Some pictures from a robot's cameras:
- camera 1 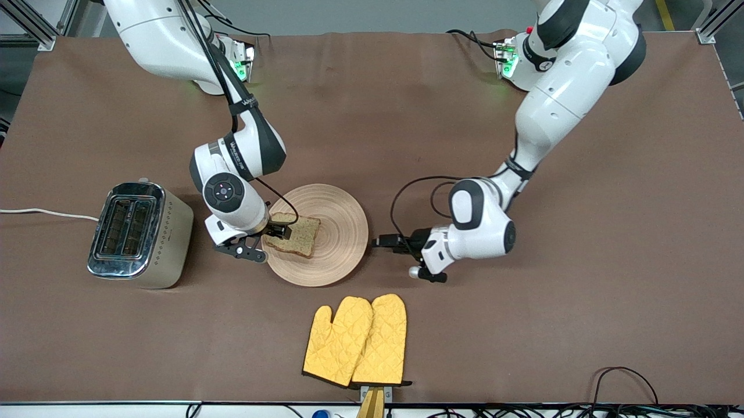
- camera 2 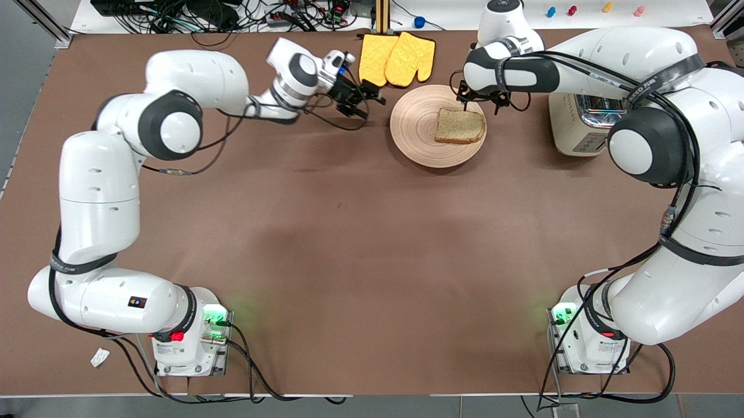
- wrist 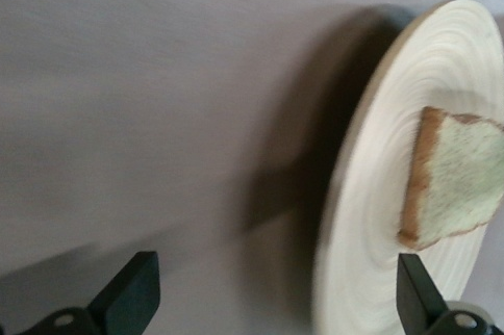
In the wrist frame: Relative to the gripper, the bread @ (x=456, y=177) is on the right.
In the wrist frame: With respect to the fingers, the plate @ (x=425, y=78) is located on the right.
